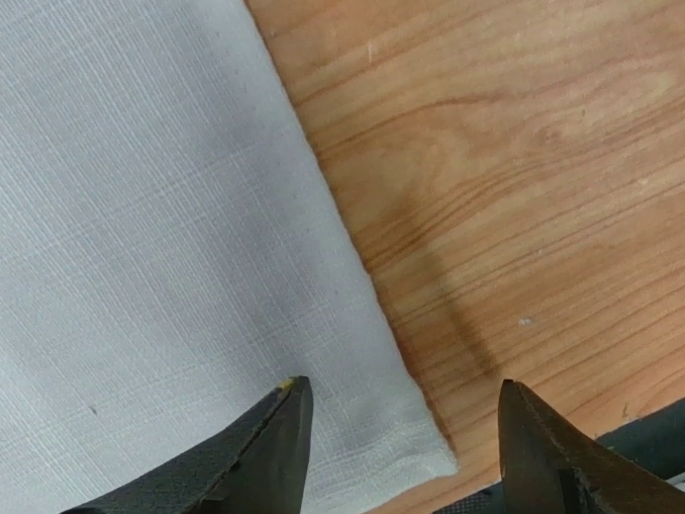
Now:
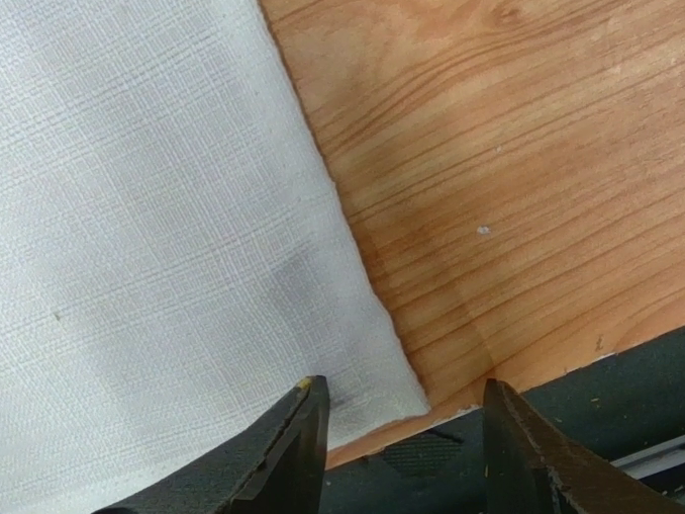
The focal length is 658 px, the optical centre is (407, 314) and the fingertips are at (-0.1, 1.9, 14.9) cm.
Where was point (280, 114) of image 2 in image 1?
[318, 215]
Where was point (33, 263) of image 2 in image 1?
[67, 362]
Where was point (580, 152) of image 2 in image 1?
[612, 251]
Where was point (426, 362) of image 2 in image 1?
[465, 440]
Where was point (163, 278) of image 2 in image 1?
[200, 371]
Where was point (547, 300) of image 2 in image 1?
[580, 377]
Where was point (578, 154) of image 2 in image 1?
[610, 253]
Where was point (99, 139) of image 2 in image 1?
[135, 243]
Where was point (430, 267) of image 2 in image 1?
[476, 356]
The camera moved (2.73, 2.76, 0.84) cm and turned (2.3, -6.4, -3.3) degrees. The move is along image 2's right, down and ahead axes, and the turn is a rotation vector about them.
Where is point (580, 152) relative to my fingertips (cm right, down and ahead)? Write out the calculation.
Match in image 1: (612, 251)
Lens distortion: small
Corrected for the turn = (612, 251) rotated by (-2.3, 6.4, 3.3) degrees = (698, 290)
Disparity in y = 290 - 152 = 138 px
Pixels from centre = 290 - 314 = -24 px
Depth = (focal length * move down - pixels from centre * move ahead) / disparity = (658 * 2.76 - (-24) * 0.84) / 138 = (1816.08 - (-20.16)) / 138 = 1836.24 / 138 = 13.3 cm
Right of the camera = (x - centre x) * depth / focal length = (580 - 407) * 13.3 / 658 = 3.5 cm
Down from the camera = (y - centre y) * depth / focal length = (152 - 314) * 13.3 / 658 = -3.3 cm
From the fingertips = (right, down, depth) - fingertips = (3.5, -3.3, 13.3) - (-0.1, 1.9, 14.9) = (3.6, -5.2, -1.6) cm
Between the fingers? no
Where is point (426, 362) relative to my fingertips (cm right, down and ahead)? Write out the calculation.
Match in image 1: (465, 440)
Lens distortion: small
Corrected for the turn = (465, 440) rotated by (-2.3, 6.4, 3.3) degrees = (533, 475)
Disparity in y = 475 - 362 = 113 px
Pixels from centre = 475 - 314 = 161 px
Depth = (focal length * move down - pixels from centre * move ahead) / disparity = (658 * 2.76 - 161 * 0.84) / 113 = (1816.08 - 135.24) / 113 = 1680.84 / 113 = 14.9 cm
Right of the camera = (x - centre x) * depth / focal length = (426 - 407) * 14.9 / 658 = 0.4 cm
Down from the camera = (y - centre y) * depth / focal length = (362 - 314) * 14.9 / 658 = 1.1 cm
From the fingertips = (right, down, depth) - fingertips = (0.4, 1.1, 14.9) - (-0.1, 1.9, 14.9) = (0.5, -0.8, 0.0) cm
Between the fingers? maybe
